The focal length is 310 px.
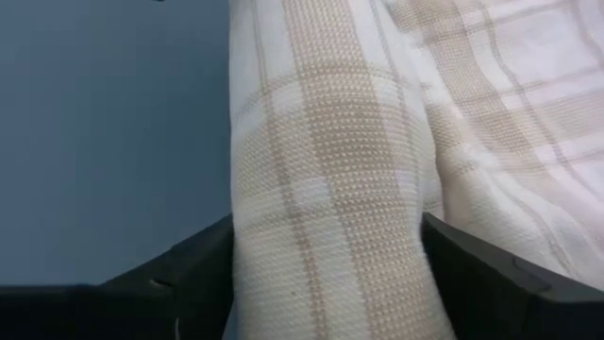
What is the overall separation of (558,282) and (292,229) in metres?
0.059

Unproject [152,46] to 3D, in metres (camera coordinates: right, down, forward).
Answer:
(-0.076, -0.063, 0.154)

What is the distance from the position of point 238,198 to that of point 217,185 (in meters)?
0.036

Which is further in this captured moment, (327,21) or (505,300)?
(327,21)

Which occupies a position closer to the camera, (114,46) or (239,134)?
(239,134)

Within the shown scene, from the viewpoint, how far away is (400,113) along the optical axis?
93 mm

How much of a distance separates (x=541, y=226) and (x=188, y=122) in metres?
0.148

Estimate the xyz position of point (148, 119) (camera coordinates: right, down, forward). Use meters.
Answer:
(-0.070, -0.024, 0.139)

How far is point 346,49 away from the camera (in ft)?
0.306

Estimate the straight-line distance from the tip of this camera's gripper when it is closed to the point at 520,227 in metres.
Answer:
0.069

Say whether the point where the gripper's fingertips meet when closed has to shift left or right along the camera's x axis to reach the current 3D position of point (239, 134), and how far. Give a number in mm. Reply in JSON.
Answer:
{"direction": "left", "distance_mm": 30}

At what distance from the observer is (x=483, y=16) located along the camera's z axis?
15.6 cm

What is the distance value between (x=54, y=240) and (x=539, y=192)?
0.647ft

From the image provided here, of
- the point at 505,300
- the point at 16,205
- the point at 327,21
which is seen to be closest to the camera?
the point at 505,300

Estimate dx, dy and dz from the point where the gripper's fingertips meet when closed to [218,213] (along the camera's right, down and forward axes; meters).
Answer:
(-0.044, -0.002, 0.011)

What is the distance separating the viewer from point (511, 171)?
0.428 ft

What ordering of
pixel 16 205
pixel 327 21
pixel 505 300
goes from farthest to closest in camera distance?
pixel 16 205 → pixel 327 21 → pixel 505 300

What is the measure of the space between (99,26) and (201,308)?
0.542ft

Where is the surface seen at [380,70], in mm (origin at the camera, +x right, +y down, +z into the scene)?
(24, -31, 95)

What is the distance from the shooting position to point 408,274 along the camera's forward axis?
7.7 cm

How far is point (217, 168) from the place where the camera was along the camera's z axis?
12.8 centimetres

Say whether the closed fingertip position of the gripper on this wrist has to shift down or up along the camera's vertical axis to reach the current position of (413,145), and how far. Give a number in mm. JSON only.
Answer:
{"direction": "up", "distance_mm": 27}

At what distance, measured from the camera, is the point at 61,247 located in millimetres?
119

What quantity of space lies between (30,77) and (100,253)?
9.9 centimetres

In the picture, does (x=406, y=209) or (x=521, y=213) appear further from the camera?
(x=521, y=213)

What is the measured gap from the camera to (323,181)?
0.083 m

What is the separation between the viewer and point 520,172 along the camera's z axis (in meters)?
0.130
